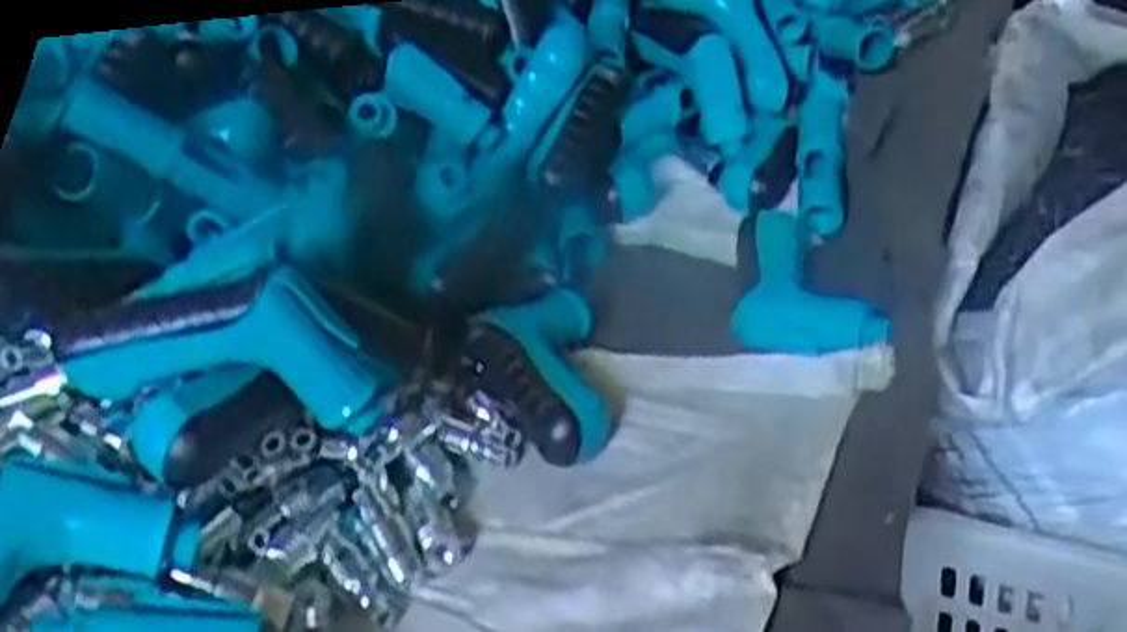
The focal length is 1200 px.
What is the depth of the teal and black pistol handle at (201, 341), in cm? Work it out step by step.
Endpoints: (58, 337), (385, 380)
Physical span ≈ 15.0 cm
Span in the image = sqrt((385 - 58)^2 + (380 - 337)^2) = 330 px
Depth = focal length * physical span / span in the image = 1200 * 15.0 / 330 = 54.5 cm
